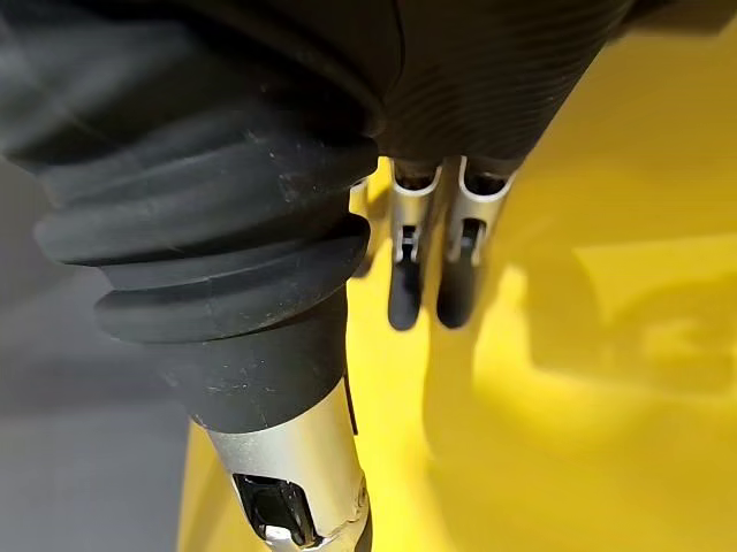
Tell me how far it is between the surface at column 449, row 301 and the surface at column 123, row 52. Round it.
about 10 cm
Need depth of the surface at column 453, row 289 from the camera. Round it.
about 11 cm
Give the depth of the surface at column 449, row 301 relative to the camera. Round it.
about 11 cm
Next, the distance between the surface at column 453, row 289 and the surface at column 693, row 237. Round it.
about 10 cm
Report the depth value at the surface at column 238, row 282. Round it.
about 7 cm
